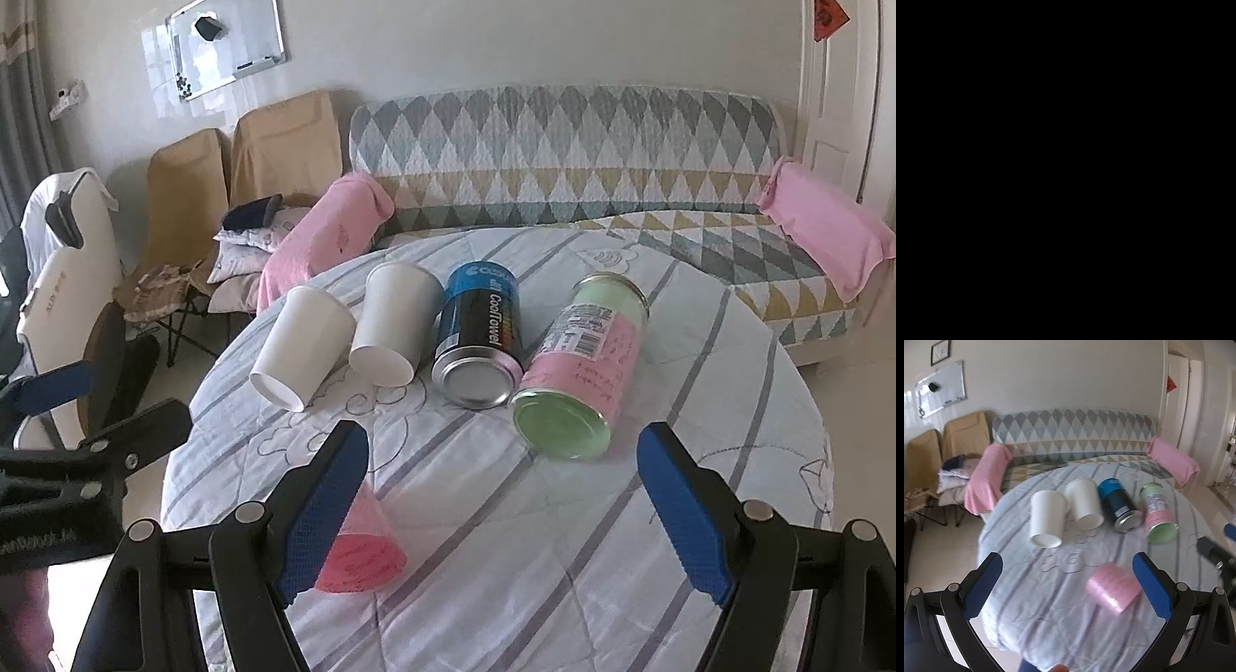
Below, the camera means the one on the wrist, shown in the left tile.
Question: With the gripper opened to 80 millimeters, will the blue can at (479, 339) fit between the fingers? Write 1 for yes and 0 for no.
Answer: 1

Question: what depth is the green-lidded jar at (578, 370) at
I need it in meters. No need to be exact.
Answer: Roughly 0.24 meters.

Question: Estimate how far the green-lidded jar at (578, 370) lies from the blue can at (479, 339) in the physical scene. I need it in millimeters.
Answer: I'd say 72 millimeters.

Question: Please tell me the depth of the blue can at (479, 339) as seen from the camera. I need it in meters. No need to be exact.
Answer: Roughly 0.28 meters from the viewpoint.

